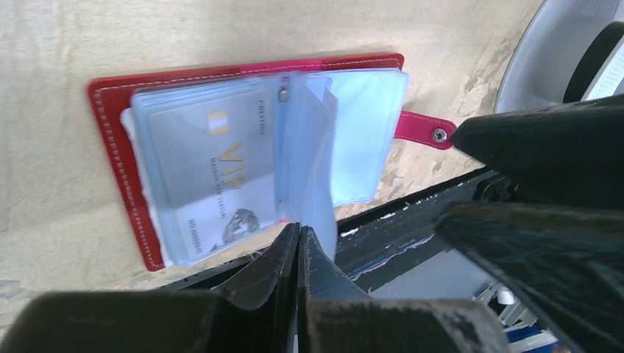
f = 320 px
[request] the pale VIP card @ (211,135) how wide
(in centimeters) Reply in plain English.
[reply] Edge to edge, the pale VIP card @ (211,135) spans 5.3 centimeters.
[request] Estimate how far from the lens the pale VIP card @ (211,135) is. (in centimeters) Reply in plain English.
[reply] Along the camera's viewing axis, the pale VIP card @ (211,135) is 14.0 centimeters out.
